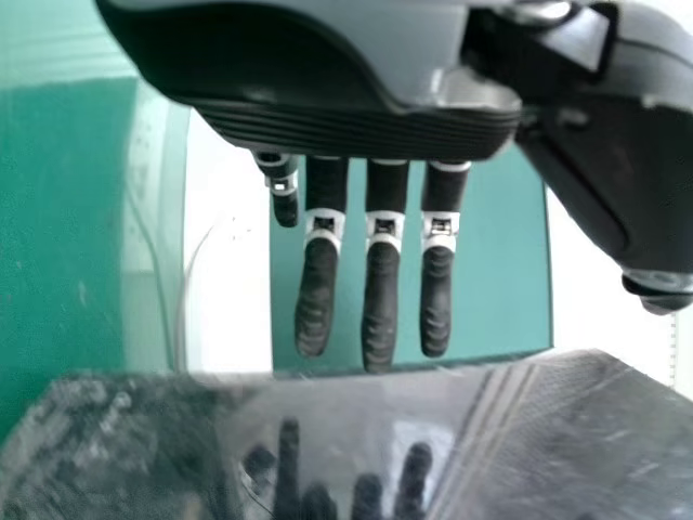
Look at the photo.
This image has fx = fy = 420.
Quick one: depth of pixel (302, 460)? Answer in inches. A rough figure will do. 6 inches
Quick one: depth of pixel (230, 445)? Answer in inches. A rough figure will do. 6 inches
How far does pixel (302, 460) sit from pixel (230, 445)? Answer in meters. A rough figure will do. 0.03 meters
